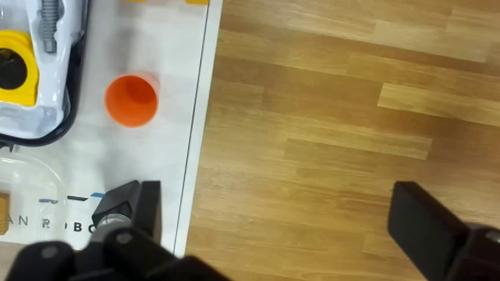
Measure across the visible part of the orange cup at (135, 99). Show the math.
True size ≈ 4.3 cm
Edges: (104, 99), (157, 99)
Apparent size = 157 - 104 = 53 px
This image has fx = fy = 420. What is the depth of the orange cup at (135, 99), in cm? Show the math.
Distance from the camera = focal length · true size / apparent size = 420 · 4.3 / 53 = 34.1 cm
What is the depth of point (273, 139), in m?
0.489
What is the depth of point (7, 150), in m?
0.374
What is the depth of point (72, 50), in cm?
31.9
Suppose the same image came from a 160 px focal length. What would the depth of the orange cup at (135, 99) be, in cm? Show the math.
Distance from the camera = focal length · true size / apparent size = 160 · 4.3 / 53 = 13.0 cm
